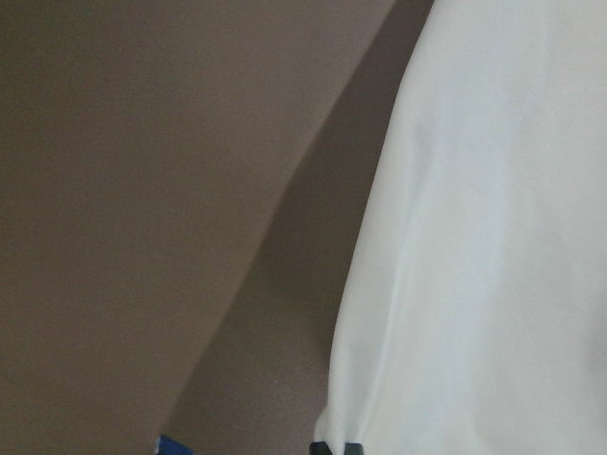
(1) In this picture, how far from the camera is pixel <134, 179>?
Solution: about 0.209 m
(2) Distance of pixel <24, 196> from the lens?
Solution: about 0.203 m
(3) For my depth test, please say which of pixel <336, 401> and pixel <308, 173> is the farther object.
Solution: pixel <308, 173>
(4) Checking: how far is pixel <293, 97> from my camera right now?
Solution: about 0.218 m
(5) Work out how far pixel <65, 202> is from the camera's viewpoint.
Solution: about 0.205 m
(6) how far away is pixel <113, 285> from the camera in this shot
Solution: about 0.208 m
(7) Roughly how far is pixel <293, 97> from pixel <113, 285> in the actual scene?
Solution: about 0.123 m
